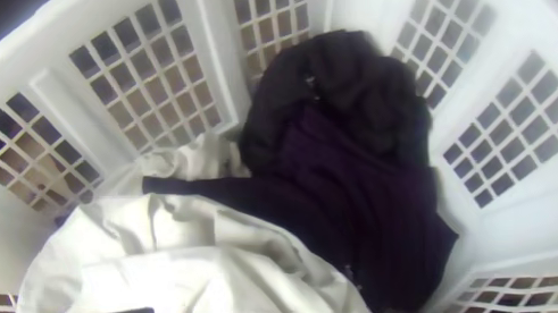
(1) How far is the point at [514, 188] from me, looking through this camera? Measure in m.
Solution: 0.346 meters
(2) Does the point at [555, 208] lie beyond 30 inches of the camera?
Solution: no
